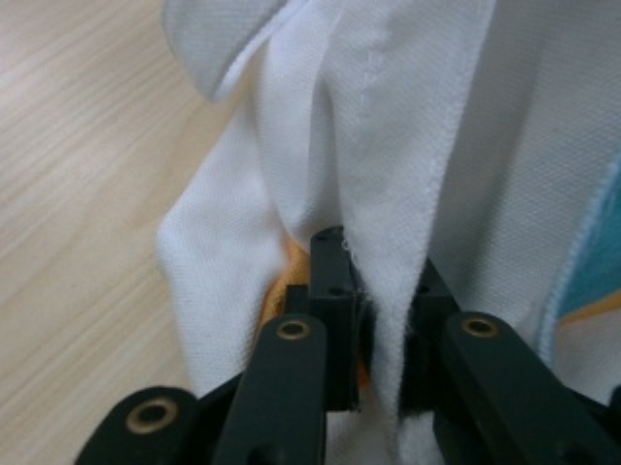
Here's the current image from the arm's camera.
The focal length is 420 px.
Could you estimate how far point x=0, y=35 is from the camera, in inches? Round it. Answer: approx. 8 inches
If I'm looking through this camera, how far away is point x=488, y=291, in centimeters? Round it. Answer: approx. 9 centimeters
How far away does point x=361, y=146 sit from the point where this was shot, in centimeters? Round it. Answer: approx. 8 centimeters
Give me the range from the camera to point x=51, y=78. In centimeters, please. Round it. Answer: approx. 19 centimeters
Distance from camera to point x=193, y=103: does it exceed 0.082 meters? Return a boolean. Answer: true
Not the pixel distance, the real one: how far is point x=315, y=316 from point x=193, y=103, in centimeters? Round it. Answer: approx. 12 centimeters
